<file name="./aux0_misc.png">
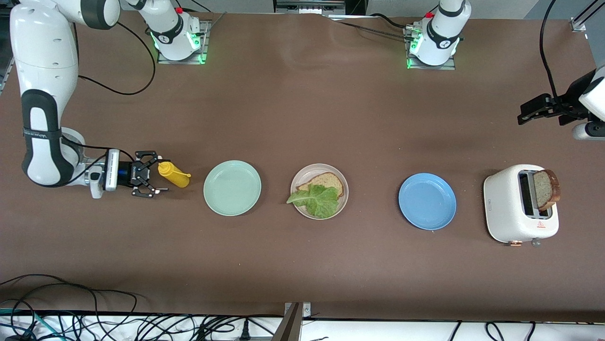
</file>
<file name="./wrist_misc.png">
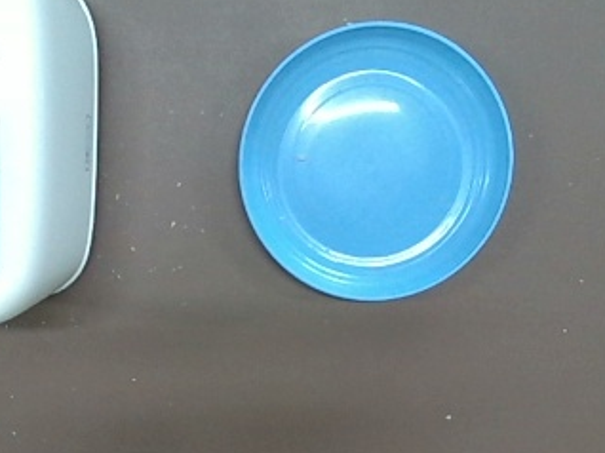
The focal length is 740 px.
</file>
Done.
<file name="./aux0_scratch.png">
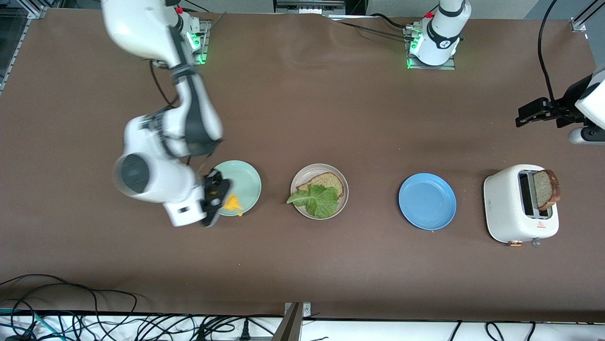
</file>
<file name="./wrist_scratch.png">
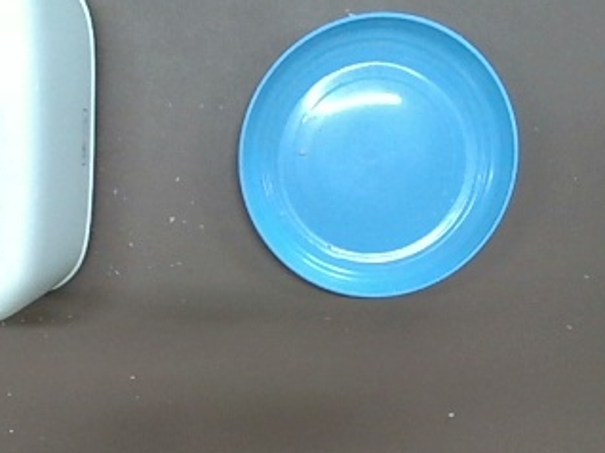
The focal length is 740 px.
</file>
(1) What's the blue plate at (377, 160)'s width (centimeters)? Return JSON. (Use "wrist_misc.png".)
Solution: {"answer_cm": 19.8}
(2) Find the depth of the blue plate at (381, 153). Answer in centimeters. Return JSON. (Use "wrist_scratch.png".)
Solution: {"answer_cm": 53.6}
